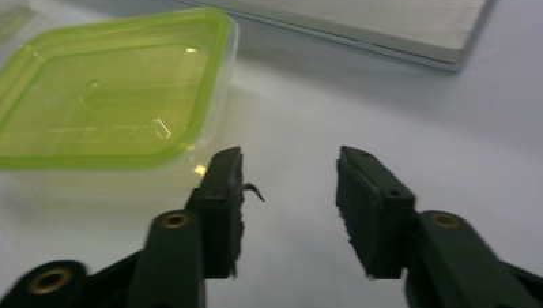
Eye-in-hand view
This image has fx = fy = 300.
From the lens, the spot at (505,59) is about 18 centimetres away.
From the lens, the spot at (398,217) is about 7 centimetres away.
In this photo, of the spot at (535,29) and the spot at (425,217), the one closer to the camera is the spot at (425,217).
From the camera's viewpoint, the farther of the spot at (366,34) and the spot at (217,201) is the spot at (366,34).
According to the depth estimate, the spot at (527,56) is 18 centimetres from the camera.
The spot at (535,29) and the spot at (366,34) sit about 10 centimetres from each other.
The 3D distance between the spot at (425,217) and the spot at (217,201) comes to 5 centimetres.
